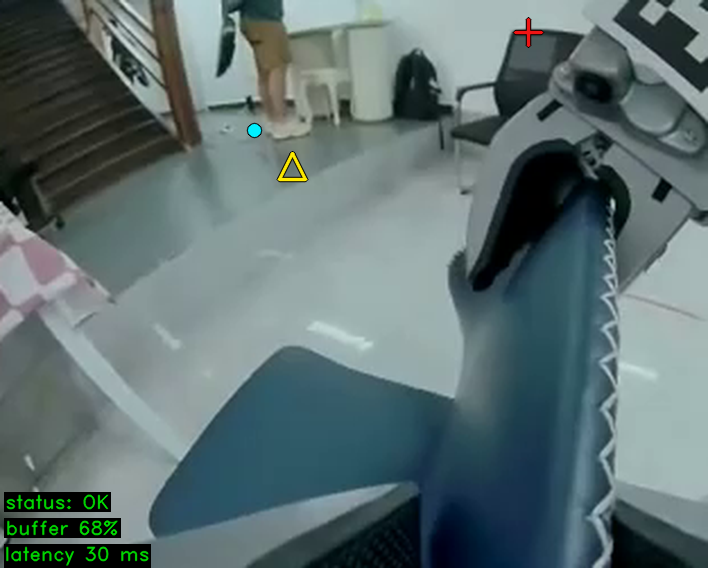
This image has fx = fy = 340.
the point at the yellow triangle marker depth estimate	7 ft
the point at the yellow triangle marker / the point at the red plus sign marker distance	5 ft
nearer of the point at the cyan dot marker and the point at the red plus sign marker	the point at the red plus sign marker
